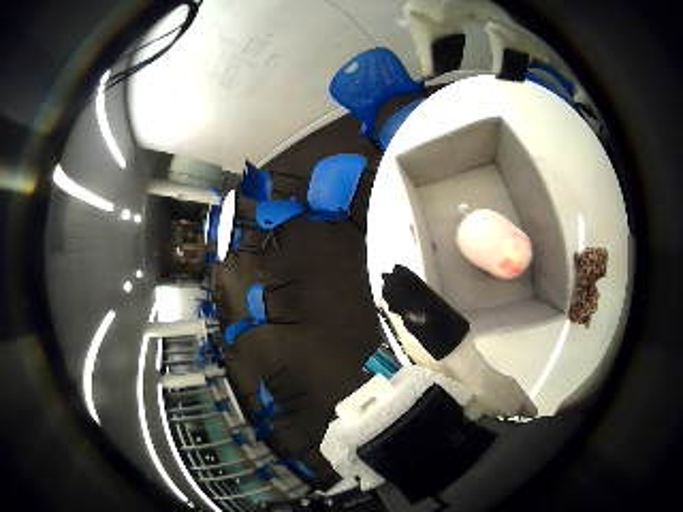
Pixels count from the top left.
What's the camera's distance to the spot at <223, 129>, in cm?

That's 211 centimetres.

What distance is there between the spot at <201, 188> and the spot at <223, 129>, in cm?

Just about 308 centimetres.

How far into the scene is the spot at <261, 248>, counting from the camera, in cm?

The spot at <261, 248> sits about 281 centimetres away.

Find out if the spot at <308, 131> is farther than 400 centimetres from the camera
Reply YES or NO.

NO

